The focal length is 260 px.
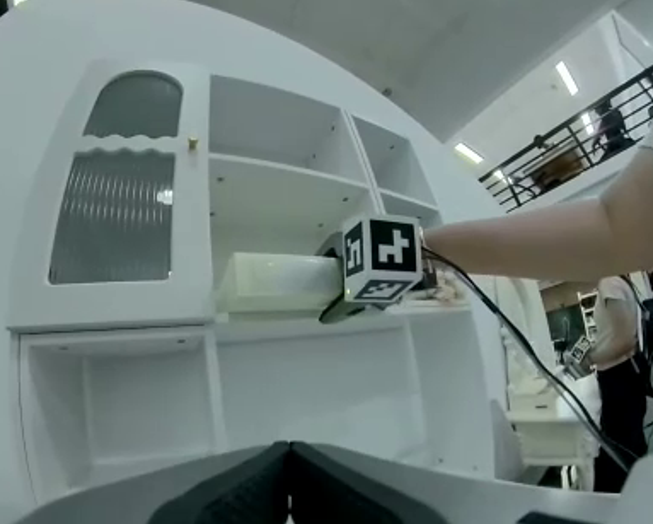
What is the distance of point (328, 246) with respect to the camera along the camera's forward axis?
1.331 ft

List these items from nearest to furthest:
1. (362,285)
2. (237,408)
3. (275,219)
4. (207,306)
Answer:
1. (362,285)
2. (207,306)
3. (237,408)
4. (275,219)

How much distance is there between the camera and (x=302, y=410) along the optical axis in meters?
0.572

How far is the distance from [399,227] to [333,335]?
0.501 meters

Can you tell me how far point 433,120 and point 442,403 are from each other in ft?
17.556

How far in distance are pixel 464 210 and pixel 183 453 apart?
172.8 cm

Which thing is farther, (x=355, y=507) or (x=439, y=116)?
(x=439, y=116)

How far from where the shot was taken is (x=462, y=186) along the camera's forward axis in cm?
166.0

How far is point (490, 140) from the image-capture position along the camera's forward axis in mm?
5101

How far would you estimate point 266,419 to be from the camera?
0.521 metres

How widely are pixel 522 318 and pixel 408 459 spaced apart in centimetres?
129.8

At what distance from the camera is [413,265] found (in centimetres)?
26.5

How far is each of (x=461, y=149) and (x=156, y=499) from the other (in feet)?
21.283

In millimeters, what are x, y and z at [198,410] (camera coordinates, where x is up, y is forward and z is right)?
(-313, 444, -270)

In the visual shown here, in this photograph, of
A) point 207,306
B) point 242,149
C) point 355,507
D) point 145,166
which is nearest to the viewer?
point 355,507

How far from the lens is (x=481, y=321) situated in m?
1.154

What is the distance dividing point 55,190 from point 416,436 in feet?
3.576

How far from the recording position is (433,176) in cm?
145.4

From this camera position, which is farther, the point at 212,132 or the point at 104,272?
the point at 212,132

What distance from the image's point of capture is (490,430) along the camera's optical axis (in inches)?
22.34

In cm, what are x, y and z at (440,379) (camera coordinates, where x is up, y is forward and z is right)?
(-35.0, 73.0, 36.7)

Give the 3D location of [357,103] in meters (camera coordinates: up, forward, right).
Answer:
(0.879, 1.383, 0.187)

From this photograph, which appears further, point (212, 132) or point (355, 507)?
point (212, 132)
